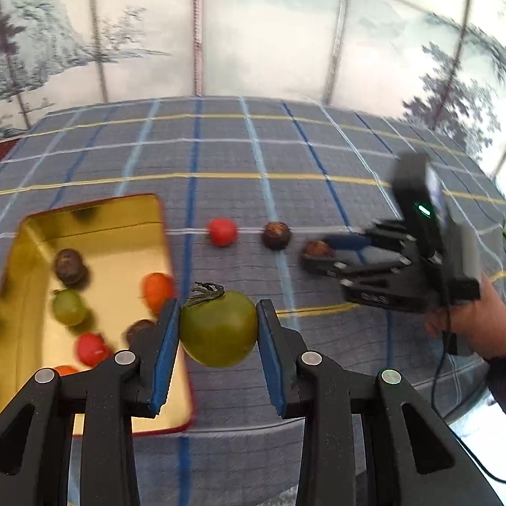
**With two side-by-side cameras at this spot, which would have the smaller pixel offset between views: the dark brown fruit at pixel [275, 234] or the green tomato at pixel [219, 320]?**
the dark brown fruit

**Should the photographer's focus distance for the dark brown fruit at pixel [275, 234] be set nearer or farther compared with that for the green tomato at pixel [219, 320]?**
farther

